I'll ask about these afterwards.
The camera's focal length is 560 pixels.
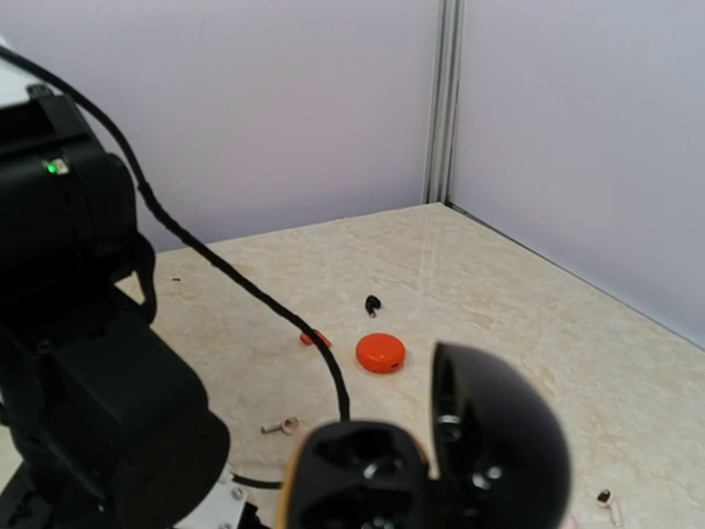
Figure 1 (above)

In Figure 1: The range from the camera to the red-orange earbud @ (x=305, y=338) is fifty-eight centimetres.
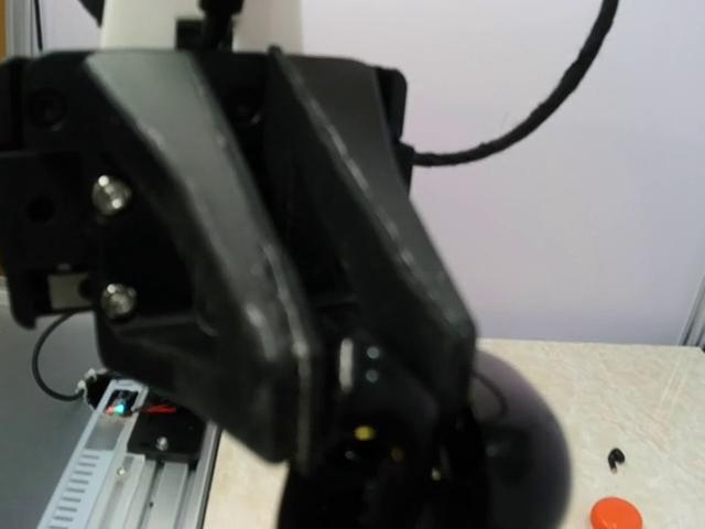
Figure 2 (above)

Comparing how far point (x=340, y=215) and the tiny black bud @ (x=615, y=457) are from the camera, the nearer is point (x=340, y=215).
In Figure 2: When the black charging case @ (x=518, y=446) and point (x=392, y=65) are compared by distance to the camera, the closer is the black charging case @ (x=518, y=446).
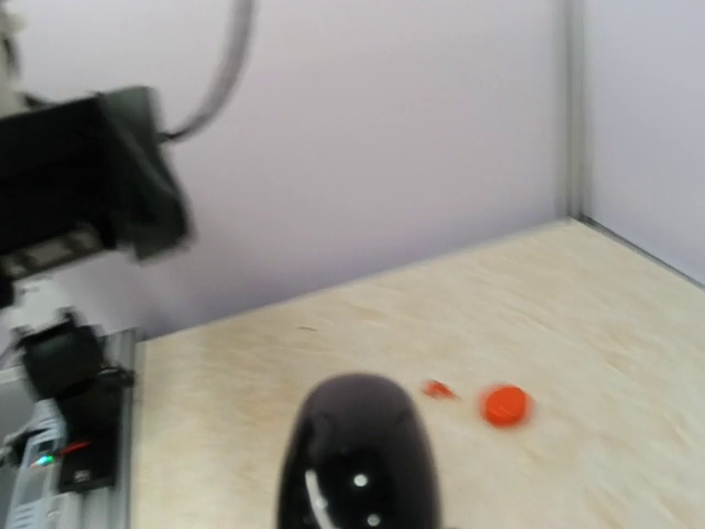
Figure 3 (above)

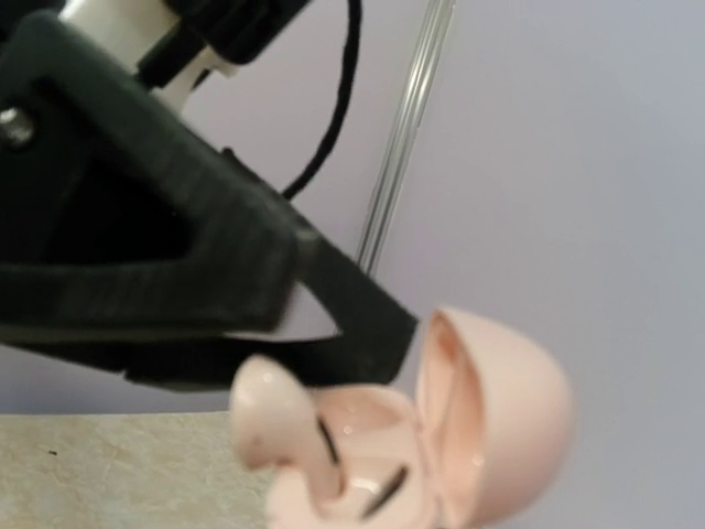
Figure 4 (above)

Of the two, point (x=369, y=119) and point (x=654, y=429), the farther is point (x=369, y=119).
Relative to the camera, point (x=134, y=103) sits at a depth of eight centimetres.
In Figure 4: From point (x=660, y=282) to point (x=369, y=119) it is fifty-one centimetres.
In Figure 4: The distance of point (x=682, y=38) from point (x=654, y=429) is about forty-seven centimetres.
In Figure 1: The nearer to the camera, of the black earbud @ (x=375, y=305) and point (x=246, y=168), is the black earbud @ (x=375, y=305).
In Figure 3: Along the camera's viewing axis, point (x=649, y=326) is sixty centimetres out.
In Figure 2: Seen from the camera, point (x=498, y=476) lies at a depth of seven centimetres.
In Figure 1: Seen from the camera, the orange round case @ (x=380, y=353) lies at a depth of fifty-four centimetres.
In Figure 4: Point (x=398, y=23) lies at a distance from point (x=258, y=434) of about ninety centimetres.
